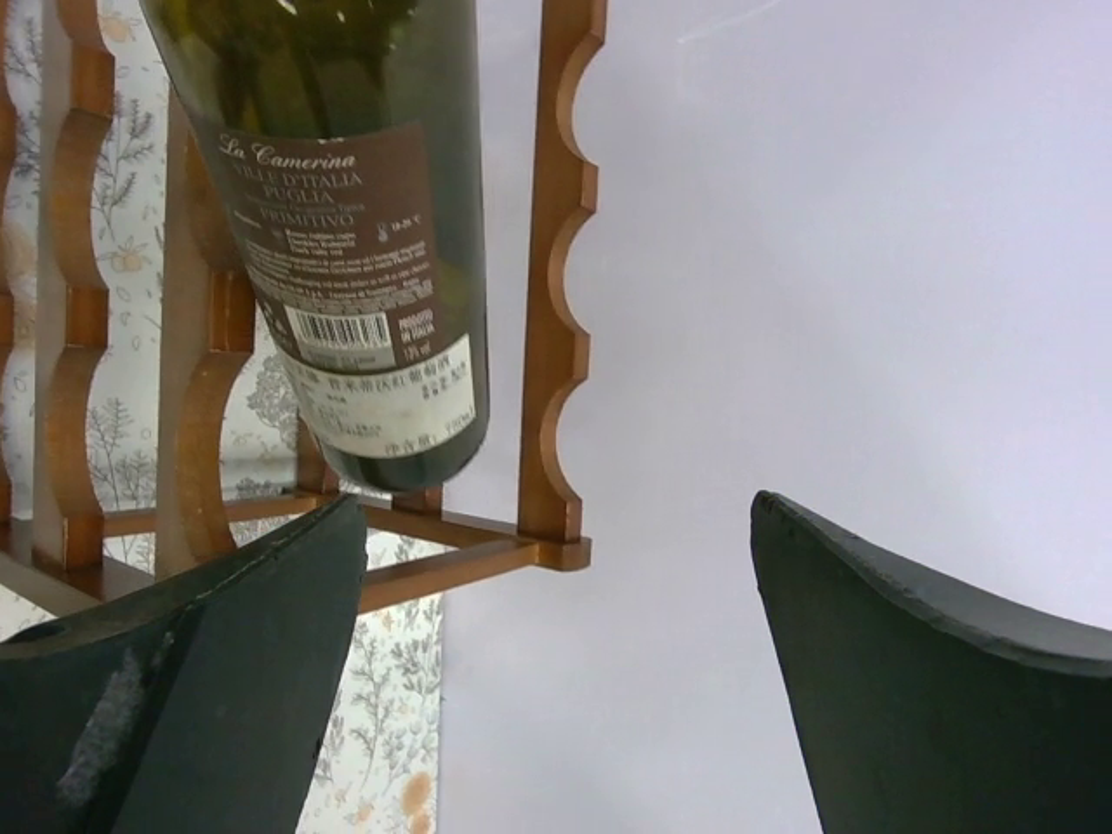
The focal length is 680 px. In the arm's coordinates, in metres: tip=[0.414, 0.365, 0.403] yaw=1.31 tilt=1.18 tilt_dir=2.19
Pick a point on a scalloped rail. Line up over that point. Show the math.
Scalloped rail: pixel (79, 65)
Where the gripper would land: (195, 467)
Offset right in the image ≈ 0.009 m, ignoring height (the point only appears left of the landing spot because of the viewpoint)
Offset up in the image ≈ 0.158 m
Image right, in the arm's axes = (cos(yaw), sin(yaw)) = (cos(1.31), sin(1.31)) = (0.258, 0.966)
Image up, in the arm's axes = (-sin(yaw), cos(yaw)) = (-0.966, 0.258)
Move = offset right × image right + offset up × image up = 0.009 × (0.258, 0.966) + 0.158 × (-0.966, 0.258) = (-0.150, 0.049) m
Goal = tip + move = (0.414, 0.365) + (-0.150, 0.049) = (0.264, 0.414) m
Distance to move = √((-0.150)² + 0.049²) = 0.158 m
Lined up before moving (within 0.02 m)? 0.158 ≥ 0.02, so no
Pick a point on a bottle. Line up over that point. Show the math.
Bottle: pixel (334, 108)
Where the gripper would land: (195, 467)
Offset right in the image ≈ -0.021 m, ignoring height (the point only appears right of the landing spot because of the viewpoint)
Offset up in the image ≈ 0.090 m
Image right, in the arm's axes = (cos(yaw), sin(yaw)) = (cos(1.31), sin(1.31)) = (0.258, 0.966)
Image up, in the arm's axes = (-sin(yaw), cos(yaw)) = (-0.966, 0.258)
Move = offset right × image right + offset up × image up = -0.021 × (0.258, 0.966) + 0.090 × (-0.966, 0.258) = (-0.092, 0.003) m
Goal = tip + move = (0.414, 0.365) + (-0.092, 0.003) = (0.322, 0.368) m
Distance to move = √((-0.092)² + 0.003²) = 0.092 m
Lined up before moving (within 0.02 m)? 0.092 ≥ 0.02, so no
